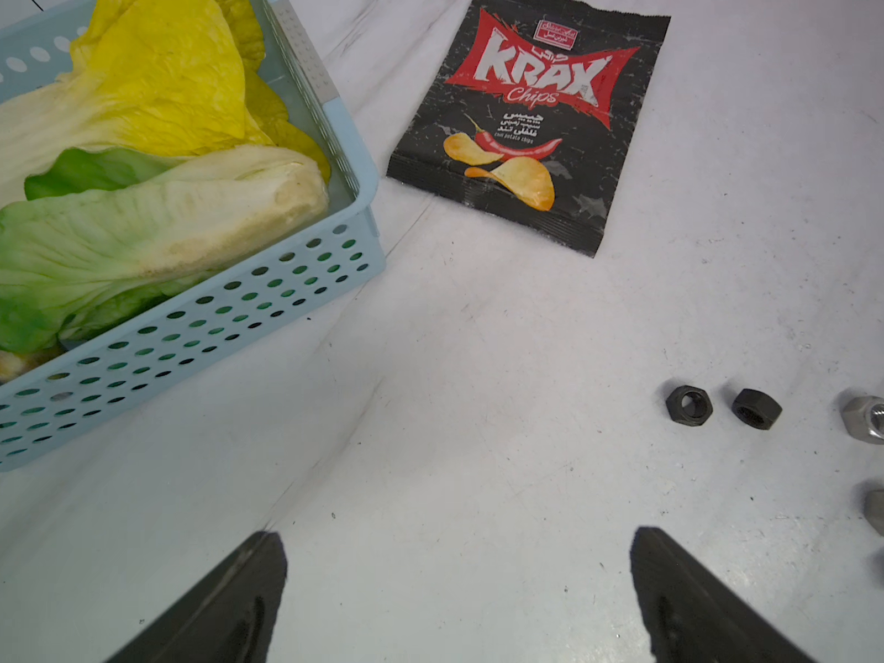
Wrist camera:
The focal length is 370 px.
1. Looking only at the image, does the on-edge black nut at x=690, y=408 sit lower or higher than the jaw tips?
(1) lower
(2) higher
(2) higher
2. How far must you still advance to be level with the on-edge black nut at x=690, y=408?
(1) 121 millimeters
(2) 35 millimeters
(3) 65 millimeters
(1) 121 millimeters
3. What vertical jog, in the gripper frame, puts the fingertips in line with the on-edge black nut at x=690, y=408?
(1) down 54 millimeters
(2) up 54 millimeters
(1) down 54 millimeters
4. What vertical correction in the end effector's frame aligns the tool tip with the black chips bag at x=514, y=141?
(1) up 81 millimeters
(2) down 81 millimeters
(1) up 81 millimeters
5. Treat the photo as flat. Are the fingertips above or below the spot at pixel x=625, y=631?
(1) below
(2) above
(2) above
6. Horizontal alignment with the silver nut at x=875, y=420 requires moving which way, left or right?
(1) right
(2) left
(1) right
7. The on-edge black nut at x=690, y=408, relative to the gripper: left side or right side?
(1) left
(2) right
(2) right
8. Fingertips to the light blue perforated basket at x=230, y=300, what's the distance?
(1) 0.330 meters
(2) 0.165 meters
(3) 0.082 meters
(2) 0.165 meters
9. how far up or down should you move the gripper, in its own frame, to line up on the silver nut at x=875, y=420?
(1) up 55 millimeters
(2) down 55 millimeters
(2) down 55 millimeters
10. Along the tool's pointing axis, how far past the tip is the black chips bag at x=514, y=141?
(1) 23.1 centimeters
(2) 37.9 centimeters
(1) 23.1 centimeters
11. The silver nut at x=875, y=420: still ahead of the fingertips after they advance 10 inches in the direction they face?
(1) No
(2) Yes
(1) No
